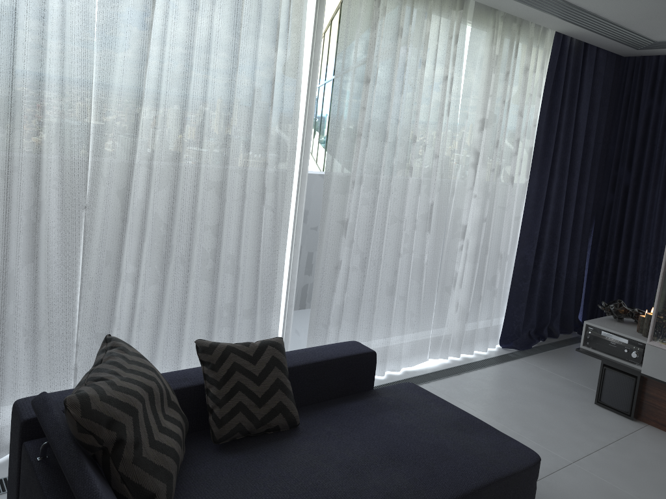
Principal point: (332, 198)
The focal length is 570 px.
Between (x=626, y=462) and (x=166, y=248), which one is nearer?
(x=166, y=248)

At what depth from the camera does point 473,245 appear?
4281 mm

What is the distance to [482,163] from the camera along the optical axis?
4245 millimetres

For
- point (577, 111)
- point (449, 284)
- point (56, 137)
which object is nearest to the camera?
point (56, 137)

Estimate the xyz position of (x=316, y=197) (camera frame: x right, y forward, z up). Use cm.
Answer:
(-10, 358, 1)

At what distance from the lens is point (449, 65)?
3.76m

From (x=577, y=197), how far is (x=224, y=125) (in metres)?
3.49

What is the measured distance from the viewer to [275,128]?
3.13 metres

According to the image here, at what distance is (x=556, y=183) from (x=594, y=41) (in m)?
1.18

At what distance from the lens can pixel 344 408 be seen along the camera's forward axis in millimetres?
2650

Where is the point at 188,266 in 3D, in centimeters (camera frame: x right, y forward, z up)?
(-73, 292, -34)

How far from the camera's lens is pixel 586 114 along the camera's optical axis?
487cm

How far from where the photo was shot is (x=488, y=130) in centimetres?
422

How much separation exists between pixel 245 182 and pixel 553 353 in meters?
3.13

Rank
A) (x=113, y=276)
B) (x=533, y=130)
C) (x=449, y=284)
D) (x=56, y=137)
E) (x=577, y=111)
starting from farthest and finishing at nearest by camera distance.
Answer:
1. (x=577, y=111)
2. (x=533, y=130)
3. (x=449, y=284)
4. (x=113, y=276)
5. (x=56, y=137)

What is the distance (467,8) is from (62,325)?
3099 millimetres

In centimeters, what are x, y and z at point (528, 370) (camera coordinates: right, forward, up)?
(146, 428, -128)

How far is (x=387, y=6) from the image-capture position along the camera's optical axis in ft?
11.4

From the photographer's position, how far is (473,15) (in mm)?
3897

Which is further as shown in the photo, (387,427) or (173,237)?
(173,237)

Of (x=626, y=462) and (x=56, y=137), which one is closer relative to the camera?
(x=56, y=137)

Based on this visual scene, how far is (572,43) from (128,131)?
11.9 ft

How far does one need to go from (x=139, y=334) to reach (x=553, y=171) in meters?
3.48
